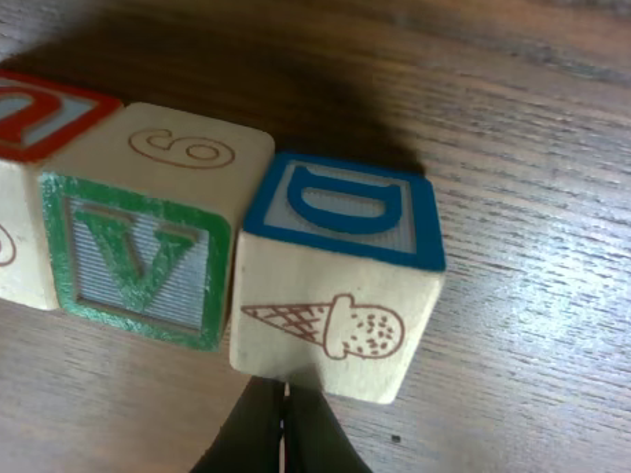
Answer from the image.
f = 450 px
the blue-lettered cube at (341, 266) z-depth: 6.0 centimetres
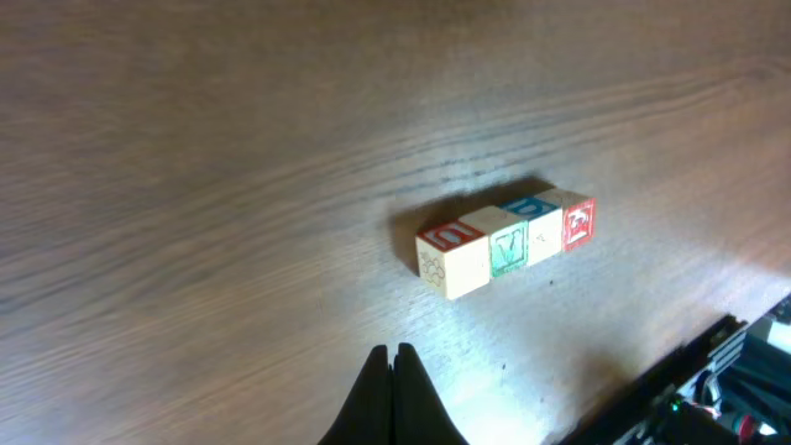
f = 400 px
the red-lettered pale wooden cube at (451, 245) z-depth: 21.6 centimetres
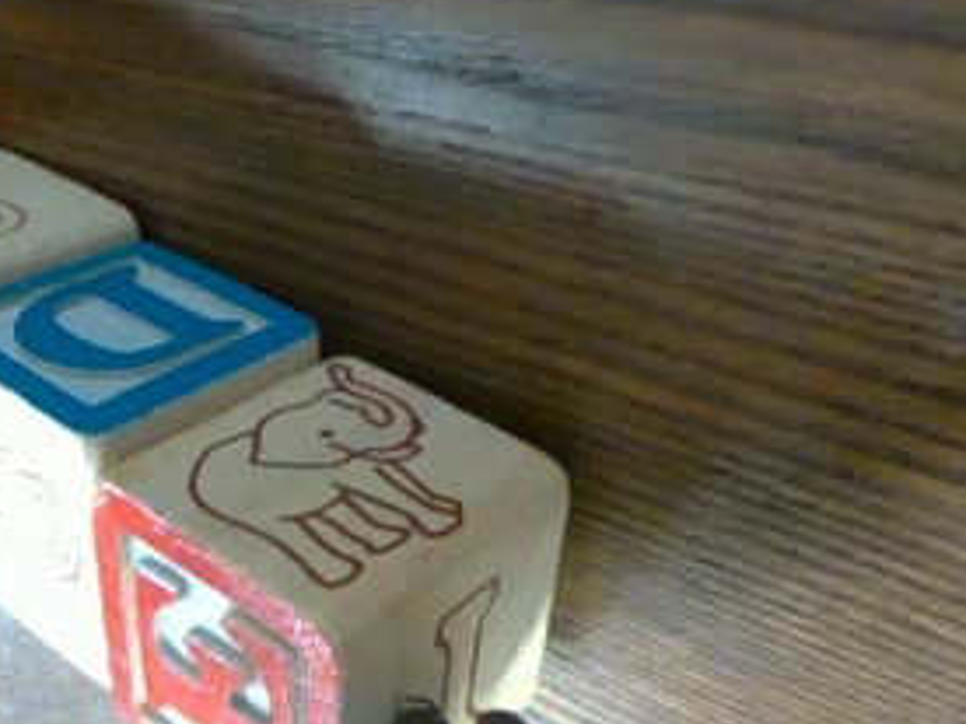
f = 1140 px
the red-lettered pale wooden cube at (334, 529) z-depth: 9.1 centimetres
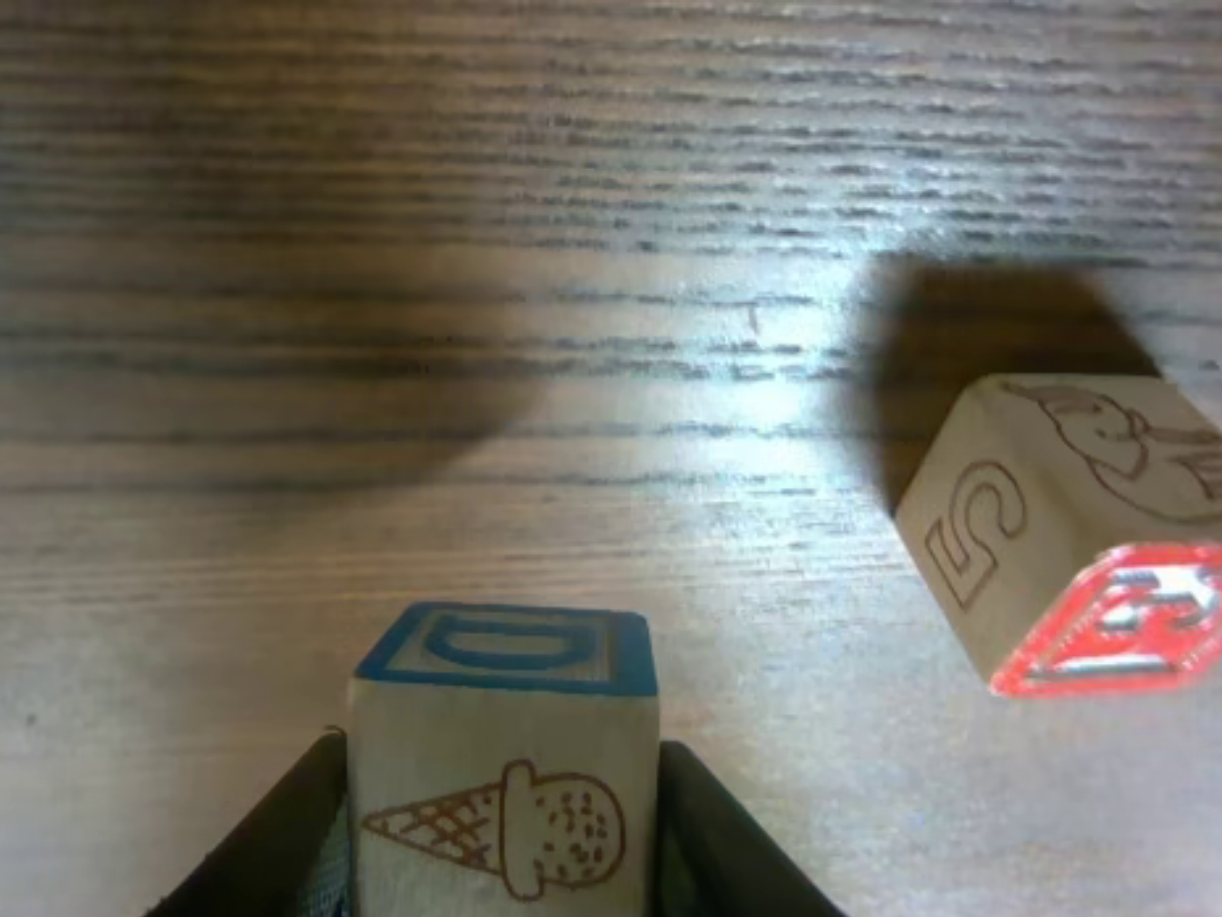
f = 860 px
the red-lettered pale wooden cube at (1115, 547) z-depth: 8.8 centimetres
